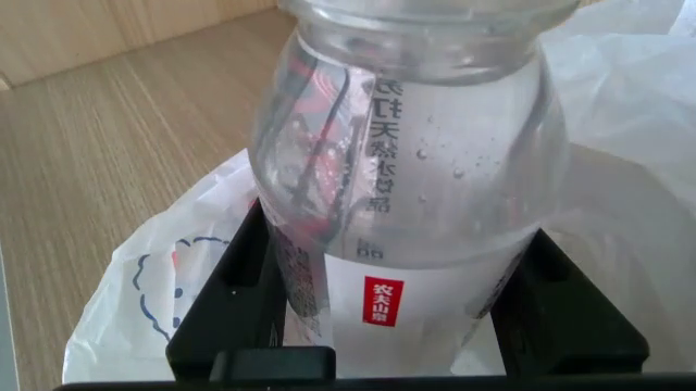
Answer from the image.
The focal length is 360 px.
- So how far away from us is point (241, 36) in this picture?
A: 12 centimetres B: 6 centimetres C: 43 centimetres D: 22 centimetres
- C: 43 centimetres
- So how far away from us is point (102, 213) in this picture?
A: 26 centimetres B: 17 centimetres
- A: 26 centimetres
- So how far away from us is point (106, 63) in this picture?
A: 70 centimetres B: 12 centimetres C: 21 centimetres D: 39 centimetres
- D: 39 centimetres
